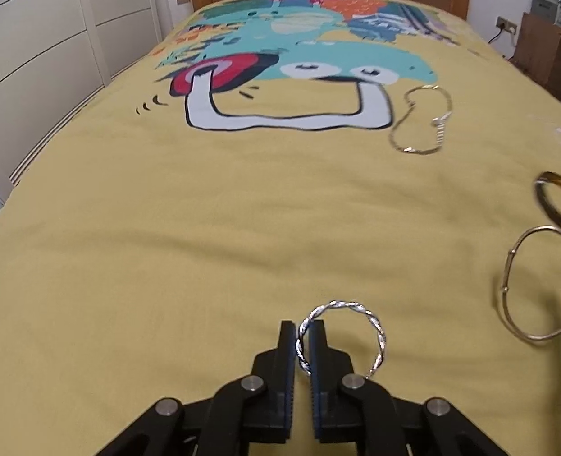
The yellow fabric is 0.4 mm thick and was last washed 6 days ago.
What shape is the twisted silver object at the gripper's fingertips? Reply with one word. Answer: Ring
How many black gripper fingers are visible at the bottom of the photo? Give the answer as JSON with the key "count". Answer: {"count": 2}
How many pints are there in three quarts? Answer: Six pints
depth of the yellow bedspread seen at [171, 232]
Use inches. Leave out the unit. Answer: 7.4
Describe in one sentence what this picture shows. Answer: A black two-fingered gripper is at a twisted silver ring on a yellow bed cover with cartoon artwork, with other loop-shaped pieces lying around.
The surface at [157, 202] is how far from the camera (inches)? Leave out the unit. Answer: 8.4
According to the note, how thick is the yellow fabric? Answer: The yellow fabric is 0.4 mm thick.
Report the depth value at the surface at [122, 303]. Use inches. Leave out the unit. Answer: 6.2
